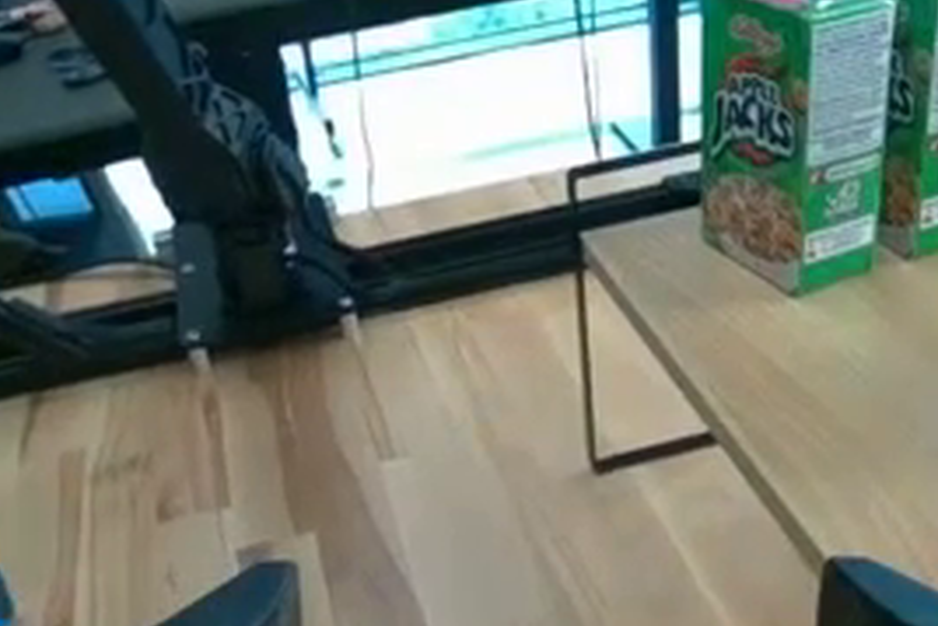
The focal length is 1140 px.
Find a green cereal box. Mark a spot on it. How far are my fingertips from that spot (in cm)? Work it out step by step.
Where the fingertips would meet: at (578, 605), depth ≈ 10.9 cm
Green cereal box: at (799, 36), depth ≈ 43.0 cm
Forward = object depth − fingertip depth = 43.0 − 10.9 = 32.1 cm
Right of the fingertips ≈ 11.5 cm
Down from the fingertips ≈ -16.1 cm
Straight-line distance = √(forward² + right² + down²) = √(32.1² + 11.5² + (-16.1)²) = 37.7 cm
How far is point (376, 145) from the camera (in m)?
3.208
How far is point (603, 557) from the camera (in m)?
0.587
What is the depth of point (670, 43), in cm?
290.3
